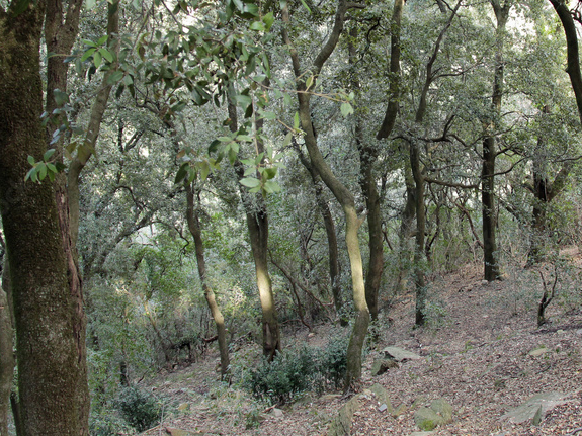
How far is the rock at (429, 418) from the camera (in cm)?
625.0
